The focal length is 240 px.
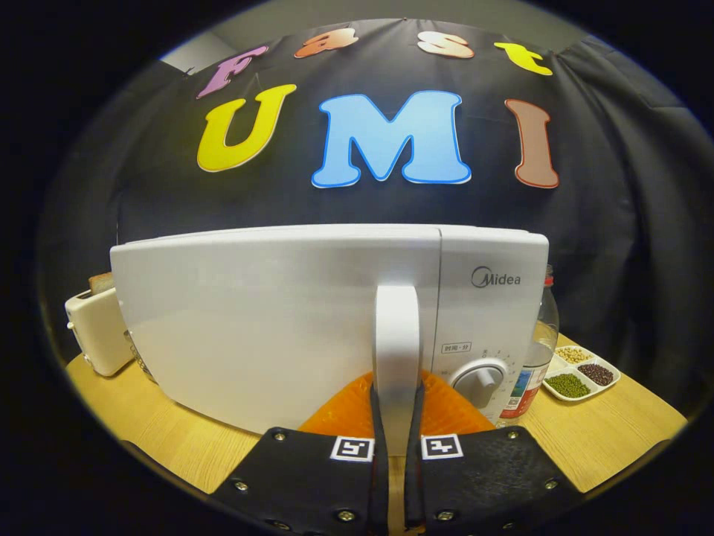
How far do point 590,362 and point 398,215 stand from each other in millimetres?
489

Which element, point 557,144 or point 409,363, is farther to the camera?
point 557,144

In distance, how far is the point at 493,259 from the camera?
0.12m

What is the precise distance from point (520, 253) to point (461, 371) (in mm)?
92

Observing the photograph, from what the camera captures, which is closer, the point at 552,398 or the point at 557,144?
the point at 552,398

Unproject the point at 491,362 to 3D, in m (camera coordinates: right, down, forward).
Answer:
(0.085, 0.070, 0.128)

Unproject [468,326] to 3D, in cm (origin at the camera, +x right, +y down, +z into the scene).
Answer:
(6.5, 3.9, 12.8)

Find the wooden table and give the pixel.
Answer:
(606,439)

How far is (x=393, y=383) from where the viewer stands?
10.7 cm

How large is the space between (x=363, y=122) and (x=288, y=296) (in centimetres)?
50.4

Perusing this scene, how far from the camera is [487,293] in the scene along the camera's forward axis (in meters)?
0.12

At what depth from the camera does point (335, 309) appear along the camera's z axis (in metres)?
0.14

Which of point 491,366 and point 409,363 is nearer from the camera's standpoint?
point 409,363

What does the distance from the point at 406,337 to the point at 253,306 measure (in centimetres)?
9.5

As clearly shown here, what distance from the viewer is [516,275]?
116mm

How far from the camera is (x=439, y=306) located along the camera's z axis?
5.05 inches

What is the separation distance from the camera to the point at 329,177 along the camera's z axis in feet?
1.60

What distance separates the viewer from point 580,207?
0.40 meters
